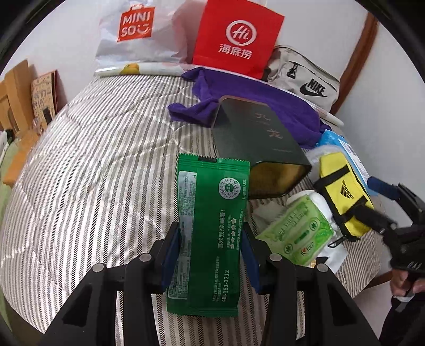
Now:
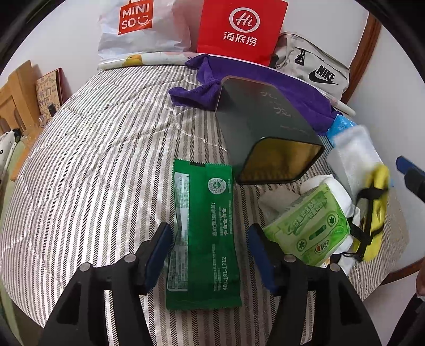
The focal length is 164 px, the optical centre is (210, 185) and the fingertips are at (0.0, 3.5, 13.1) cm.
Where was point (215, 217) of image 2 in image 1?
[223, 227]
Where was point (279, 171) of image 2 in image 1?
[269, 186]
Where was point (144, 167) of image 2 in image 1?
[147, 183]
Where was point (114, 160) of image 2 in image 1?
[117, 175]
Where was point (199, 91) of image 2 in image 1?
[196, 108]
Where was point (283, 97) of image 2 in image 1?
[275, 116]
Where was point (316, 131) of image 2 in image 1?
[304, 145]
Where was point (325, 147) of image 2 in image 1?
[312, 166]
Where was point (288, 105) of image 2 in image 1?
[280, 125]
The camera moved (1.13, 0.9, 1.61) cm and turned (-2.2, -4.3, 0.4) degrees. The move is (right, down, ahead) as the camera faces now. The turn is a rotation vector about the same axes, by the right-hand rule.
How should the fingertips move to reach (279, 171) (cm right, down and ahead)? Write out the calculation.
Match in image 1: (269, 186)
Lens distortion: small
Without the rotation = (269, 186) rotated by (2.2, 4.3, -0.4) degrees = (283, 179)
Disparity in y = 179 - 171 = 8 px, too small to triangulate
Depth by eye ≈ 14.7 cm
Right of the camera ≈ 6.6 cm
Down from the camera ≈ -1.4 cm
From the fingertips = (right, down, depth) - fingertips = (6.6, -1.4, 14.7) - (0.0, 3.5, 13.1) = (6.6, -4.9, 1.6) cm
Is that point where the fingertips would close? no
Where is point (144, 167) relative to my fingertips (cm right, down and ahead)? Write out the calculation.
Match in image 1: (147, 183)
Lens distortion: small
Without the rotation = (147, 183) rotated by (2.2, 4.3, -0.4) degrees = (161, 177)
Disparity in x = 161 - 144 = 17 px
Pixels from centre = 161 - 210 = -49 px
Depth = (focal length × move right - pixels from centre × move ahead) / disparity = (164 × 1.13 - (-49) × 1.61) / 17 = (185.32 - (-78.89)) / 17 = 264.21 / 17 = 15.5 cm
Right of the camera ≈ -6.6 cm
Down from the camera ≈ -1.8 cm
From the fingertips = (right, down, depth) - fingertips = (-6.6, -1.8, 15.5) - (0.0, 3.5, 13.1) = (-6.6, -5.3, 2.4) cm
Is that point where the fingertips would close? no
